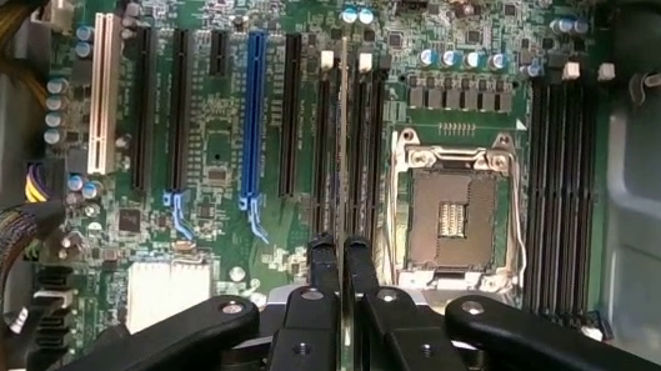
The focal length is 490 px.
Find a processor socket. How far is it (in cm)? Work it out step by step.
Location: (457, 212)
Endpoints: (387, 206), (520, 213)
Apparent size = sqrt((520 - 387)**2 + (213 - 206)**2) = 133 px
Physical size ~ 7.7 cm
Depth = focal length * physical size / apparent size = 490 * 7.7 / 133 = 28.4 cm
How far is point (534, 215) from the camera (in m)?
0.279
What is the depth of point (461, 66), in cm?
28.2
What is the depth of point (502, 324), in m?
0.096
